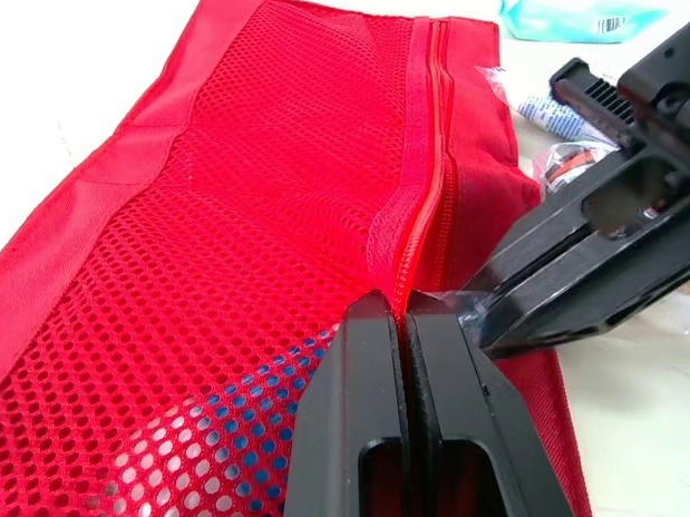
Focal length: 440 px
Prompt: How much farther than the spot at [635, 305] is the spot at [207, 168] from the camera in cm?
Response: 7.0 centimetres

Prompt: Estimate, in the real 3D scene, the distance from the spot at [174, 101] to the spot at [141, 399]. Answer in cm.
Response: 14.4 centimetres

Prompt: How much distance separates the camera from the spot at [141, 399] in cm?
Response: 10.9 centimetres

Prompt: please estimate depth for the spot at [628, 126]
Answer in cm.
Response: 11.6 centimetres

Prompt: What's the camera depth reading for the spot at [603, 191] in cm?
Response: 11.3 centimetres

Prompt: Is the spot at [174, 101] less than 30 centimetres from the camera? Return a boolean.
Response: true

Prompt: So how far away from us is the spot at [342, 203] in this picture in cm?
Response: 14.7 centimetres

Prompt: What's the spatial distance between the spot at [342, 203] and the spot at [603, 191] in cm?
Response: 7.6 centimetres

